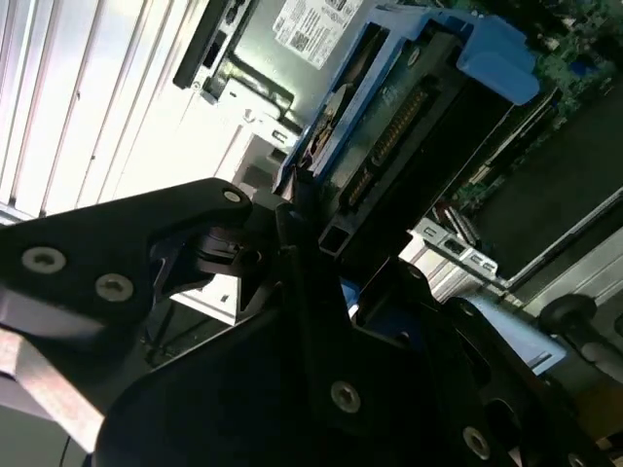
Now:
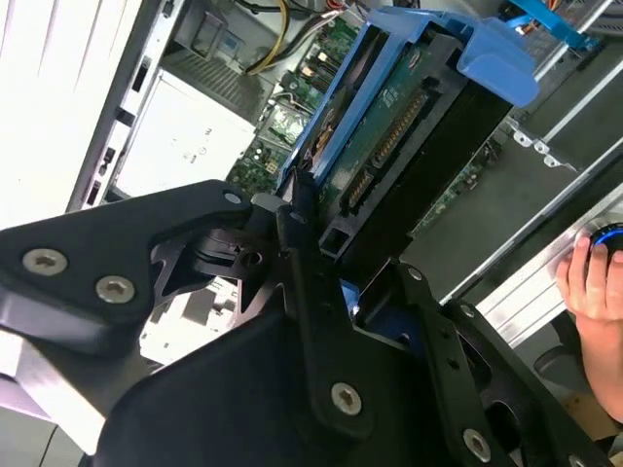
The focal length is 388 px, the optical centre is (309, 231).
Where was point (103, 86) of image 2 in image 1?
out of view
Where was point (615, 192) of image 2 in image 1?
out of view
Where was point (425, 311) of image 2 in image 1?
on the gripper
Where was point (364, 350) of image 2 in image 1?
on the gripper
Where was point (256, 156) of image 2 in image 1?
hidden
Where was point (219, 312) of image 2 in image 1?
hidden
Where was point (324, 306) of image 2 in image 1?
on the gripper
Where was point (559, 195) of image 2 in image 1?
out of view
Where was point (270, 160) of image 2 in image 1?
hidden
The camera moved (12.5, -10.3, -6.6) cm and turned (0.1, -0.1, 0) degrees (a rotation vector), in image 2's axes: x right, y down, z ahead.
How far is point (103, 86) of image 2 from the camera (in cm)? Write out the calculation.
In image 1: out of view, so can't triangulate
Depth ≈ 27.0 cm
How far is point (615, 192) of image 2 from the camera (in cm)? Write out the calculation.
In image 1: out of view, so can't triangulate
Depth ≈ 49.2 cm
